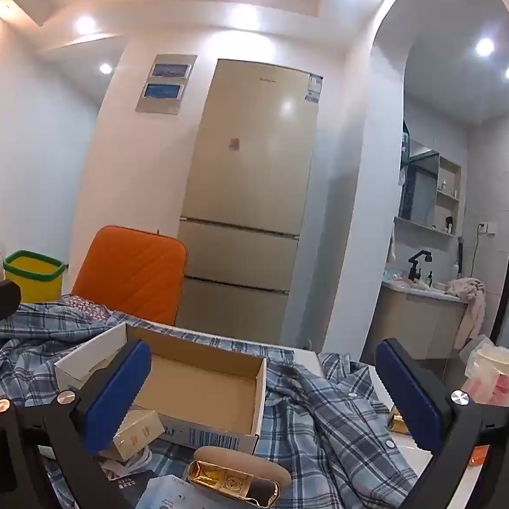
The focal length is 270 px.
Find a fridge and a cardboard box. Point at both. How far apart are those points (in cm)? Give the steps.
Fridge: at (240, 222), depth ≈ 111.7 cm
Cardboard box: at (206, 391), depth ≈ 33.4 cm
Offset in the image plane ≈ 34.4 cm
Depth offset = 111.7 - 33.4 = 78.3 cm
Distance = sqrt(offset in the image plane^2 + depth offset^2) = sqrt(34.4^2 + 78.3^2) = 85.5 cm
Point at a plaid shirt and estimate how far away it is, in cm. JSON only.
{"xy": [323, 427], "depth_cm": 26.5}
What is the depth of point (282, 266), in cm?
115.4
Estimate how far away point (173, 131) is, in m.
1.51
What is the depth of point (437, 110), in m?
1.63
